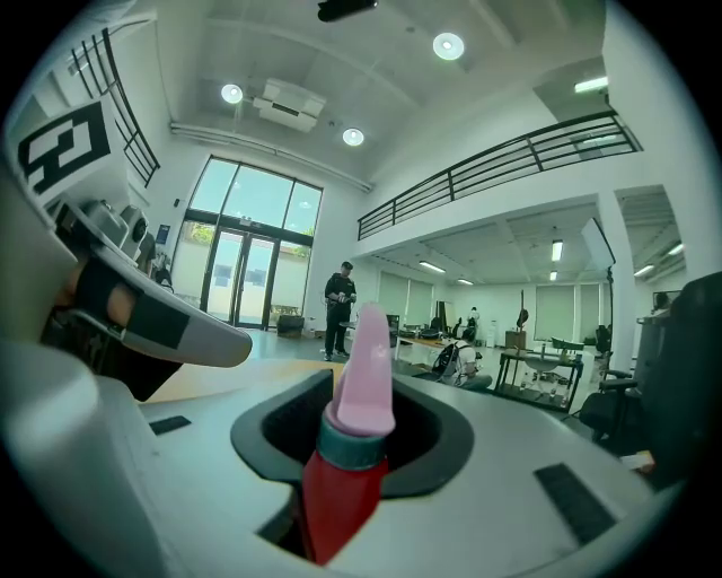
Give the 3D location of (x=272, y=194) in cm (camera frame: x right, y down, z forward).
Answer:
(-227.1, -241.5, 384.2)

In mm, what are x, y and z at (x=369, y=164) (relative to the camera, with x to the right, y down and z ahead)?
(293, -3673, 4435)

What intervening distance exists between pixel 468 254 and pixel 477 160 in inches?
83.01

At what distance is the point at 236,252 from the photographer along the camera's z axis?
348.3 centimetres

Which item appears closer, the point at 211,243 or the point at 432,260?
the point at 211,243

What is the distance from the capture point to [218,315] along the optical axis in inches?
127.63

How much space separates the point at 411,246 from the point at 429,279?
9.166ft

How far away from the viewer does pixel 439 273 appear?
18.032 feet

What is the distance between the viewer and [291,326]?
361.0 cm

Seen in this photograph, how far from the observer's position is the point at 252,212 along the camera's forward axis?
11.833 feet

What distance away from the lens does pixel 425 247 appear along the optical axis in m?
3.714

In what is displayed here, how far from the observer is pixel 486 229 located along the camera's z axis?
2.404m

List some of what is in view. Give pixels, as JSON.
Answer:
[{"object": "spray bottle", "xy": [359, 379]}]

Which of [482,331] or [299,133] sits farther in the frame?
[482,331]

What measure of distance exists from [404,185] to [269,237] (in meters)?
3.491

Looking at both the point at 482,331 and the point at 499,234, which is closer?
the point at 499,234

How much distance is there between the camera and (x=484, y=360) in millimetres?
3553

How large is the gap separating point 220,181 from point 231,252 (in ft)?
6.234
